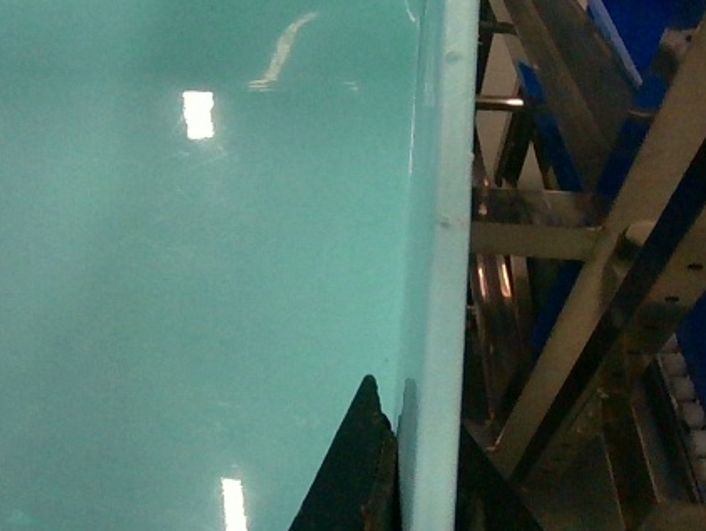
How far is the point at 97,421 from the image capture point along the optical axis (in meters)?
0.17

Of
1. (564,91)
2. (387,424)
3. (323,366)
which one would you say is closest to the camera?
(387,424)

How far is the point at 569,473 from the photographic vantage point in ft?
3.10

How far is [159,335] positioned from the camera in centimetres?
17.4

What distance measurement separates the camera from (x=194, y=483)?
0.17m

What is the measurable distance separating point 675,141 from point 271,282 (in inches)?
14.14

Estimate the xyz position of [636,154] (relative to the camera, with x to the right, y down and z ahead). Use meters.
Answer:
(0.191, -0.075, 0.454)

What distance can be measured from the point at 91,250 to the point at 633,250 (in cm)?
44.4

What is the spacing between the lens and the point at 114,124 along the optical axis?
0.608ft

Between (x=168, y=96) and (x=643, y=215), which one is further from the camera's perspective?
(x=643, y=215)

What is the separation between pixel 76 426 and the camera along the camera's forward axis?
0.563 feet

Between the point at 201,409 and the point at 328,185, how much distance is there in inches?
2.58

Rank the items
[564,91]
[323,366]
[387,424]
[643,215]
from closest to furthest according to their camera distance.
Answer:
[387,424], [323,366], [643,215], [564,91]

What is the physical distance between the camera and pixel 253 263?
174 mm

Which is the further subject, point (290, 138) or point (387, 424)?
point (290, 138)

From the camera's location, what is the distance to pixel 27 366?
0.579 feet

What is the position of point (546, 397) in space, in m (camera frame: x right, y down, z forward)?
(0.204, 0.139, 0.720)

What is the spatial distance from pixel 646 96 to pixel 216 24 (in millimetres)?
355

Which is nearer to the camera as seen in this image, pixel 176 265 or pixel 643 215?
pixel 176 265

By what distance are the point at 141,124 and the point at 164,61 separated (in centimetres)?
1.9

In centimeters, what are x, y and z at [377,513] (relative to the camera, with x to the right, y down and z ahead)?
(0.3, 2.6, 7.2)

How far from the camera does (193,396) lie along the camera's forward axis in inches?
6.70

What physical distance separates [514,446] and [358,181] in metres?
0.70
